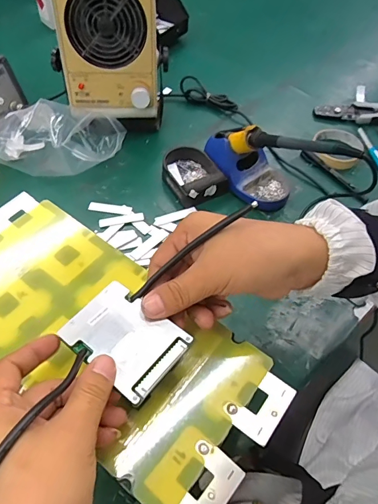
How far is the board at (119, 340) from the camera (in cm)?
28.4
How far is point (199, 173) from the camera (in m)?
0.609
